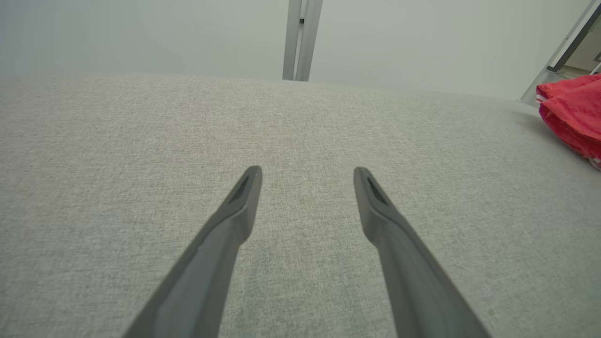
range to the surface at (540, 243) = 7.0 inches
distance from the surface at (332, 250) to the surface at (193, 180) = 4.5 inches
the surface at (193, 180) distance from lens = 6.8 inches
true distance the surface at (217, 239) to the surface at (329, 316) = 3.5 inches
depth reading for the surface at (377, 13) = 23.5 inches
true distance the surface at (540, 243) to the surface at (354, 36) = 24.0 inches
measured depth of the surface at (217, 239) = 2.8 inches
